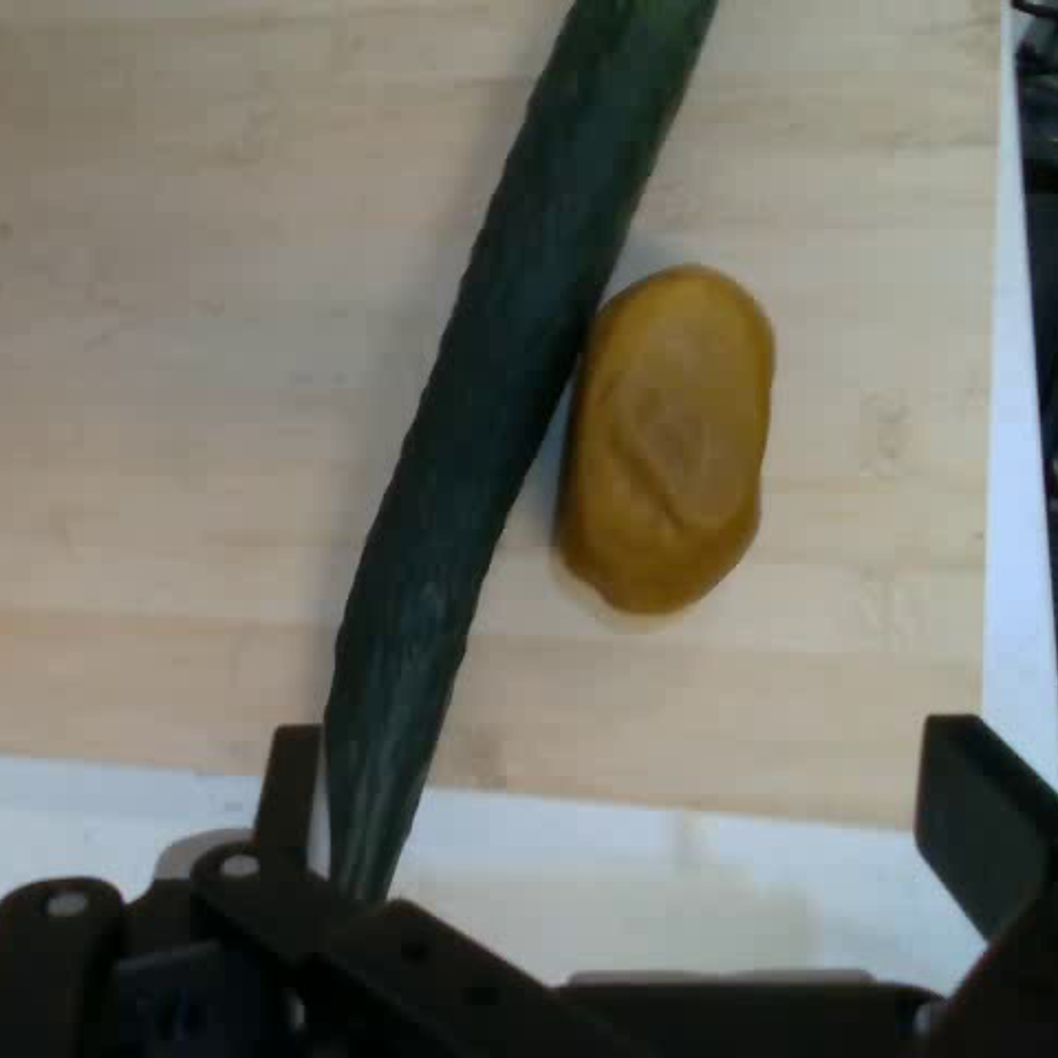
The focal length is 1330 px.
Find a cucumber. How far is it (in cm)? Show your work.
Pixel: (609, 93)
Edge pixels: (419, 406), (537, 449)
Size in the image = sqrt((537 - 419)**2 + (449 - 406)**2) = 126 px
Physical size ~ 3.6 cm
Depth = focal length * physical size / size in the image = 1330 * 3.6 / 126 = 38.0 cm
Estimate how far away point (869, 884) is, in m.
0.373
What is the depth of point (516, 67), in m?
0.418
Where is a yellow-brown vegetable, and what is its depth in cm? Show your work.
Pixel: (671, 402)
Edge pixels: (648, 611), (686, 267)
Size in the image = sqrt((686 - 648)**2 + (611 - 267)**2) = 346 px
Physical size ~ 9.1 cm
Depth = focal length * physical size / size in the image = 1330 * 9.1 / 346 = 35.0 cm
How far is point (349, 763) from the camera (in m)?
0.367
